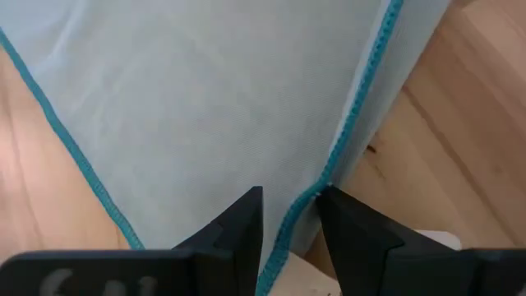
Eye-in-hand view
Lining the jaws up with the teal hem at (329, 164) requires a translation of 16 mm to the right and 12 mm up.
